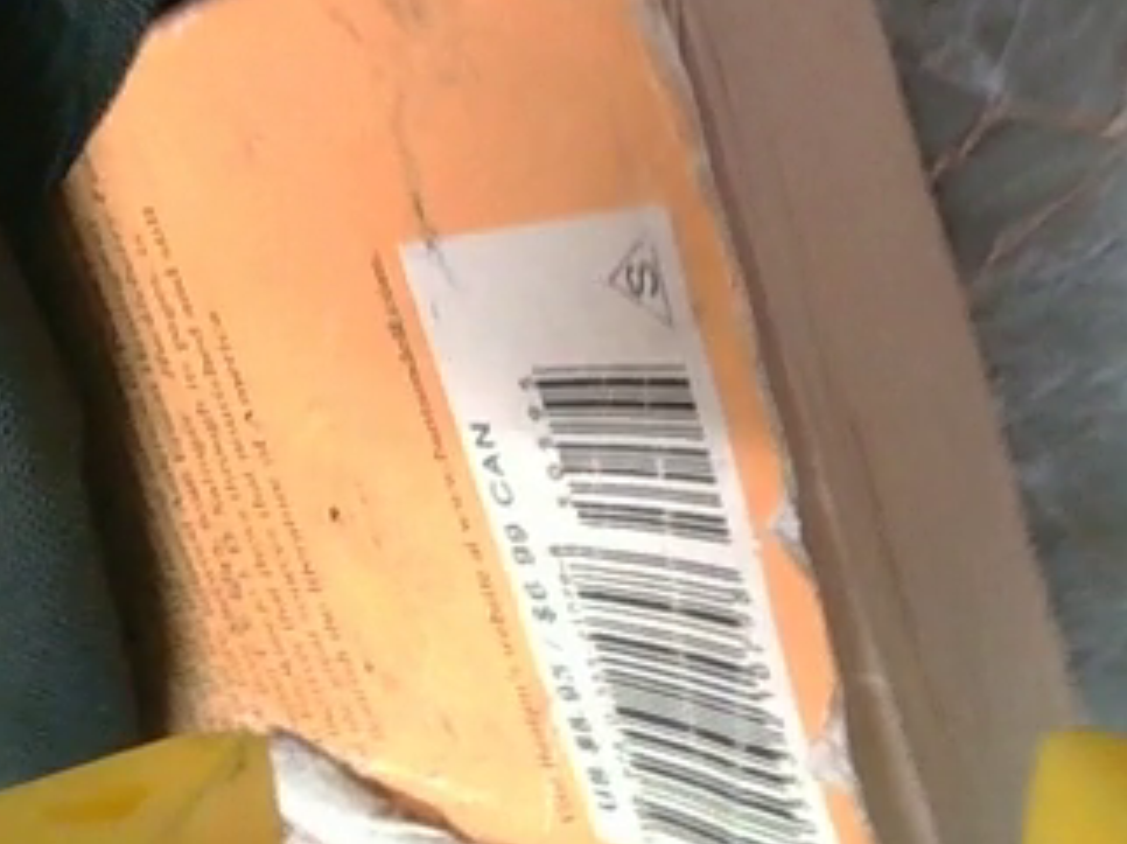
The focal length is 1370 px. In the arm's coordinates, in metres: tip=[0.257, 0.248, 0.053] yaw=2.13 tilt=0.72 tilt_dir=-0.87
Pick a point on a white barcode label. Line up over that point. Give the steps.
White barcode label: pixel (649, 572)
Spot straight below the gripper: (743, 703)
Gap right in the image ≈ -0.010 m
Gap up in the image ≈ 0.007 m
Image right, in the arm's axes = (cos(yaw), sin(yaw)) = (cos(2.13), sin(2.13)) = (-0.531, 0.848)
Image up, in the arm's axes = (-sin(yaw), cos(yaw)) = (-0.848, -0.531)
Move = gap right · image right + gap up · image up = -0.010 · (-0.531, 0.848) + 0.007 · (-0.848, -0.531) = (-0.001, -0.012) m
Target = tip + move = (0.257, 0.248) + (-0.001, -0.012) = (0.256, 0.236) m
Distance to move = √((-0.001)² + (-0.012)²) = 0.012 m
Lined up to begin with (within 0.02 m)? 0.012 < 0.02, so yes
